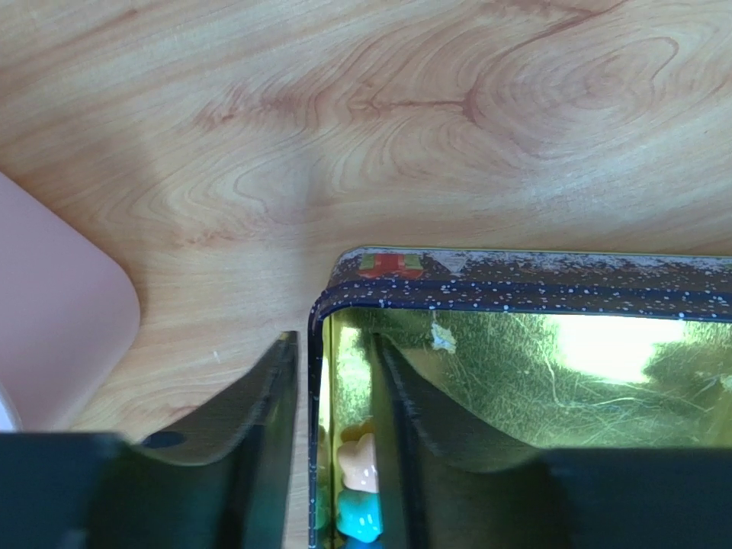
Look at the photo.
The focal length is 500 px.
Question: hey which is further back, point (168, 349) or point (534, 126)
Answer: Point (168, 349) is deeper.

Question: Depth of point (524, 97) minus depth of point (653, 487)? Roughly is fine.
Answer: Around 123 mm deeper.

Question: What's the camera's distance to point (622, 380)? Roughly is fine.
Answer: Depth: 176 mm.

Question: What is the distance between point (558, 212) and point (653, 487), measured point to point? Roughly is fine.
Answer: approx 145 mm

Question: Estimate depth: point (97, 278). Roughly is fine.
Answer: I'd estimate 156 mm.

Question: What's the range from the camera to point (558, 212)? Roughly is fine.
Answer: It's 166 mm away.

